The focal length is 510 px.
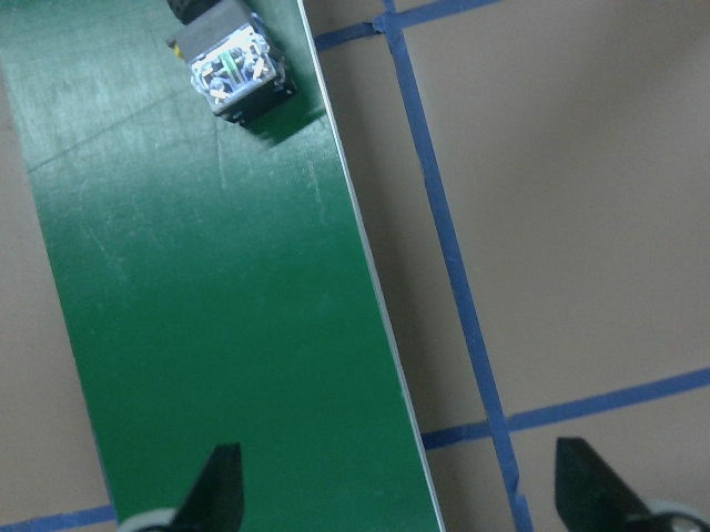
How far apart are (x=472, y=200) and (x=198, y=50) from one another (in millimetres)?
164

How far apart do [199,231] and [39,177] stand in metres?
0.084

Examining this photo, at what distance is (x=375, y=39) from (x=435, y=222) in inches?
4.49

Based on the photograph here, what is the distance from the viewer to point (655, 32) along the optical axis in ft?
0.940

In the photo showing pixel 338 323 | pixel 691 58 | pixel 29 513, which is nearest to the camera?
pixel 338 323

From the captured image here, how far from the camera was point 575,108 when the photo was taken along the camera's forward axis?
0.291 meters

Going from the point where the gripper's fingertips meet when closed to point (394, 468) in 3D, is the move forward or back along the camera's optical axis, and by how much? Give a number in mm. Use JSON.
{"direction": "forward", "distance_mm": 74}

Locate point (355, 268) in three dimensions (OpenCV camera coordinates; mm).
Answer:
(-3, 3, 235)

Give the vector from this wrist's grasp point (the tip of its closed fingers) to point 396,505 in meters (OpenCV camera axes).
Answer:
(0.005, 0.051, 0.074)

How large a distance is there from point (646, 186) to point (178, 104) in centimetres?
25.3

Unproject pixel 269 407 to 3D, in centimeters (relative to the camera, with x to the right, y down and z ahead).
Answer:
(-4.3, 6.8, 23.9)

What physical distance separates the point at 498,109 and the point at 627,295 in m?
0.129

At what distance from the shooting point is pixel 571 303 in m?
0.292

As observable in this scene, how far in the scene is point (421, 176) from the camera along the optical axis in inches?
11.83

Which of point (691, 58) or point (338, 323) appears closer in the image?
point (338, 323)

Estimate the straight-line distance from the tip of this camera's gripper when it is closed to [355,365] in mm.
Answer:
78

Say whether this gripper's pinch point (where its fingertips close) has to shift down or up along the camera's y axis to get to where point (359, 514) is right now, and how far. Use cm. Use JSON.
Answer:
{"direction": "down", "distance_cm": 5.6}

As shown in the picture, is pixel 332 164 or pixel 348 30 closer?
pixel 332 164

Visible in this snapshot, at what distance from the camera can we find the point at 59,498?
1.064 ft

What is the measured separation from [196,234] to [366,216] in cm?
10.2

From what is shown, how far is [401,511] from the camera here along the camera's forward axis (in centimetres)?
23.3

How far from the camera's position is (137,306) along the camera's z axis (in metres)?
0.245

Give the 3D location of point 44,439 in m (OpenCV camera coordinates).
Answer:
(-0.202, 0.113, 0.325)

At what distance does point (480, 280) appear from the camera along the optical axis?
0.975ft

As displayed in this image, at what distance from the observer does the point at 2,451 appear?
1.077 feet

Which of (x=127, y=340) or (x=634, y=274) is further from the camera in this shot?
(x=634, y=274)

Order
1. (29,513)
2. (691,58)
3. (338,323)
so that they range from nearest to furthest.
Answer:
(338,323) → (691,58) → (29,513)
